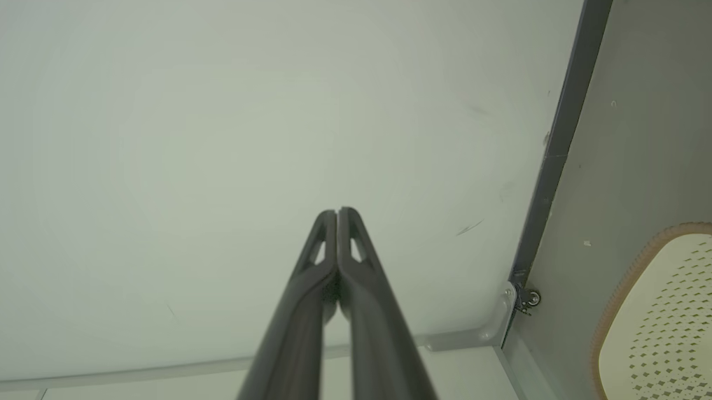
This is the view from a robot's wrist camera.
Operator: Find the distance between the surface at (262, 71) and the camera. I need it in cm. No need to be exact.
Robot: around 50 cm
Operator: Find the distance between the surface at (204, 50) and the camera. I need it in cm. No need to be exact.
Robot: around 46 cm
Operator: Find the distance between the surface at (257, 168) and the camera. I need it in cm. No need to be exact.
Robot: around 58 cm
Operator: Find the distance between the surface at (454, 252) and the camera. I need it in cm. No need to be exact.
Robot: around 76 cm
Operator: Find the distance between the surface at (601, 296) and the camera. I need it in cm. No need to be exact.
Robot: around 62 cm
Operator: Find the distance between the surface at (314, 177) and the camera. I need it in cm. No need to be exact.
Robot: around 61 cm
